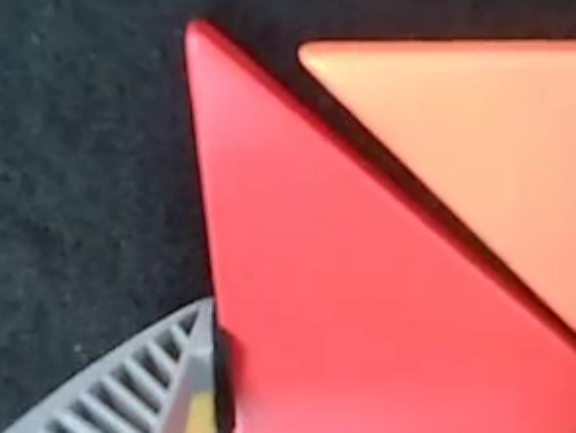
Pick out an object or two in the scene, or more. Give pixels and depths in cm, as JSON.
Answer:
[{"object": "red triangle", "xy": [355, 398], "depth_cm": 10.6}]

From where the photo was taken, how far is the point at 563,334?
0.347ft

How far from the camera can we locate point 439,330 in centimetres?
10.3

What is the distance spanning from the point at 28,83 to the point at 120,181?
0.049 ft

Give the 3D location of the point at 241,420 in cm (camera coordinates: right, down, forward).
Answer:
(-0.6, 2.4, 10.8)

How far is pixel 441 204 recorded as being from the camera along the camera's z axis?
10.3cm

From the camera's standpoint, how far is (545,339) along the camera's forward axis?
104 millimetres

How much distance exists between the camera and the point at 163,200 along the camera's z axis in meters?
0.104

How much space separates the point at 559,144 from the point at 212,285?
43 mm

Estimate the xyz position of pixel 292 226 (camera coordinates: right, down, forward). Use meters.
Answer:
(0.001, 0.001, 0.100)

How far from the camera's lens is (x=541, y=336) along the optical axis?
104mm

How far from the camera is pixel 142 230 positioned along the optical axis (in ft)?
0.345

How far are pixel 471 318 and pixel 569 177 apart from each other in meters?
0.019

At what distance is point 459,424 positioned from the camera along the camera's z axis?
0.349 feet
